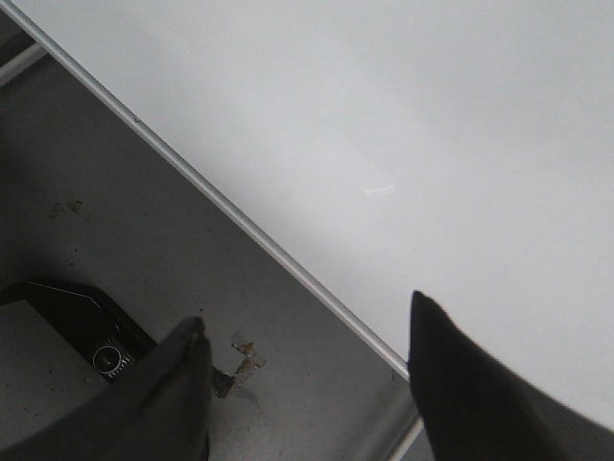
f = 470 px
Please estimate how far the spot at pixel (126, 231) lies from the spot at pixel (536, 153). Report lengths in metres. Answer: 0.880 m.
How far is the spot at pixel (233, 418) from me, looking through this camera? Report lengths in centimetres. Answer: 93.9 cm.
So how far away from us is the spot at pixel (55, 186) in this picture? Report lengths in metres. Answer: 1.001 m.
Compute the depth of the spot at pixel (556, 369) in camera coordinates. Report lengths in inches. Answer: 15.0 in.
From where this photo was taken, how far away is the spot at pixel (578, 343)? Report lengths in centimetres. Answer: 36.0 cm.
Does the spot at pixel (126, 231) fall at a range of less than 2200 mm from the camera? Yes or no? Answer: Yes.
